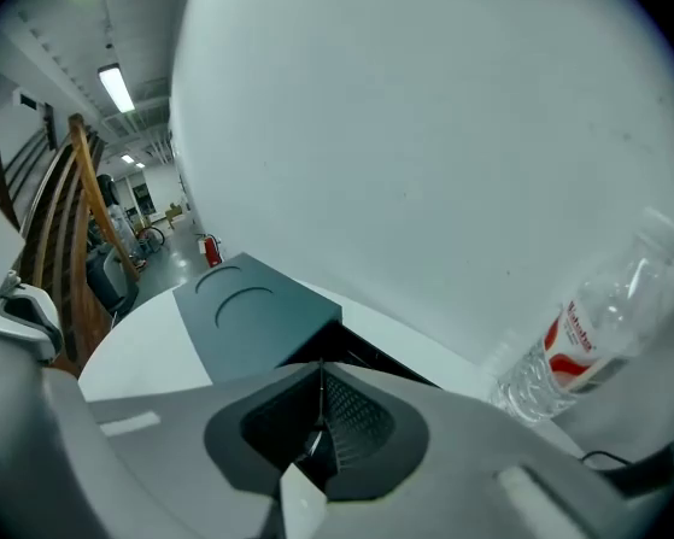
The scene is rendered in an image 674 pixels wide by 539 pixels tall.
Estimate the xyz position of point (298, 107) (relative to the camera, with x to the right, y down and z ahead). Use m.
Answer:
(-0.052, -0.238, 0.213)

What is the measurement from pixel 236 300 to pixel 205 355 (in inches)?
3.28

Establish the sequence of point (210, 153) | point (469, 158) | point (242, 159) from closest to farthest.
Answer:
point (469, 158) → point (242, 159) → point (210, 153)

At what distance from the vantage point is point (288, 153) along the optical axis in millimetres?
277

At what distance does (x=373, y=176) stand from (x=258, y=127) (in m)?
0.294

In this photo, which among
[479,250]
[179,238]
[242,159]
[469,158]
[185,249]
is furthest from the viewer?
[179,238]

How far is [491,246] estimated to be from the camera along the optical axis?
0.447 ft

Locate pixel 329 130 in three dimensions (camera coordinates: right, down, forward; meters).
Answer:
(-0.007, -0.177, 0.201)

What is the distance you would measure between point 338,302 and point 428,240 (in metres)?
0.191

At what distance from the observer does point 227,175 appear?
56.4cm

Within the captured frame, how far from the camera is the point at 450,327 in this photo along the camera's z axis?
0.201 metres

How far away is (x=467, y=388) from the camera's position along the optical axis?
0.563 feet

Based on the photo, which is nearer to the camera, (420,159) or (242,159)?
(420,159)

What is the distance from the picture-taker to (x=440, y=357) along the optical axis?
21.2 cm

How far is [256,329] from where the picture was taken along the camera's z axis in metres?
0.180

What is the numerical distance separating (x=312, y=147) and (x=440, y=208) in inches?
7.59

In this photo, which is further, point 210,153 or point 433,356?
point 210,153

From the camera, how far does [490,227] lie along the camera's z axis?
0.131 metres

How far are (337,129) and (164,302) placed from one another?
19.02 inches

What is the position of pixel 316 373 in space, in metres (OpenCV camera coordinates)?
(-0.011, 0.060, 0.095)

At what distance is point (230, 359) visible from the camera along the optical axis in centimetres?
14.8

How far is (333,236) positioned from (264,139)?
25.2 cm

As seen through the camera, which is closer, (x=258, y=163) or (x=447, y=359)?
(x=447, y=359)
